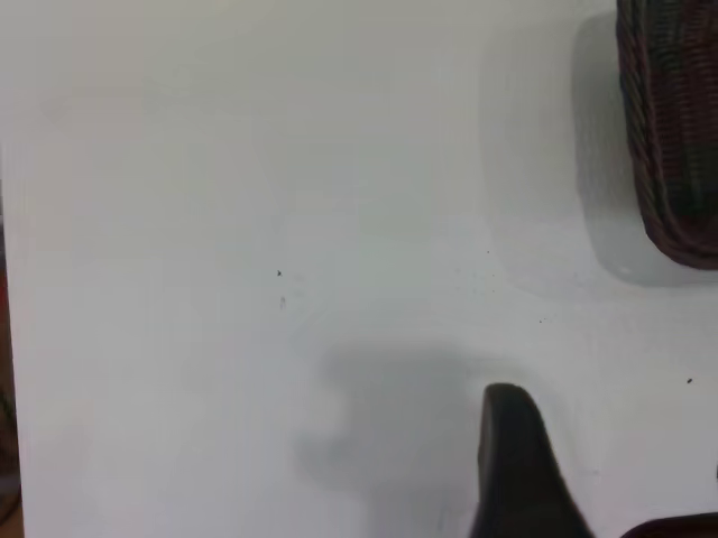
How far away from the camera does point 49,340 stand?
53.3 cm

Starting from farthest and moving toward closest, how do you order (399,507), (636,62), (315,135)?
(315,135) → (399,507) → (636,62)

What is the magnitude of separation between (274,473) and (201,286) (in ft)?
0.492

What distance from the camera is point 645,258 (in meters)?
0.493

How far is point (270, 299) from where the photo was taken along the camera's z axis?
51.8cm

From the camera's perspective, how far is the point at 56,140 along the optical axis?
552 mm

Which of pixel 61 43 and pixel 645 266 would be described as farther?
pixel 61 43

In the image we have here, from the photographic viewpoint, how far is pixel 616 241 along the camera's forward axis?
49.6 centimetres

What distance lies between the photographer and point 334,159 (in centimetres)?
52.6

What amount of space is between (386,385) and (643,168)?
0.742 ft

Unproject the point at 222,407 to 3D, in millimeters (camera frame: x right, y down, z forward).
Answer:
(-107, 97, 511)

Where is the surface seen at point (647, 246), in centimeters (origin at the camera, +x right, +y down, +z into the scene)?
(20.0, -2.2, 49.3)

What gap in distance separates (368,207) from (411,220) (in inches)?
1.33

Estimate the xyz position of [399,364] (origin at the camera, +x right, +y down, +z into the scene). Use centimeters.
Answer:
(2.4, 6.4, 50.1)

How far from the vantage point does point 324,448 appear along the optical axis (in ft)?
1.637

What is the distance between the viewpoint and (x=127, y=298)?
0.530 m

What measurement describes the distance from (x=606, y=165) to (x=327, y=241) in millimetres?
212

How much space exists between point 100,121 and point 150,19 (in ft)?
0.300

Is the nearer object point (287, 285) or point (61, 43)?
point (287, 285)

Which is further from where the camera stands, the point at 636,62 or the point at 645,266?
the point at 645,266

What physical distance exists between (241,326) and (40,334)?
158 millimetres

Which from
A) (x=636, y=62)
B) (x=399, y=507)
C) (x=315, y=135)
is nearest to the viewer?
(x=636, y=62)

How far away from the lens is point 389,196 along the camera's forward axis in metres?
0.518
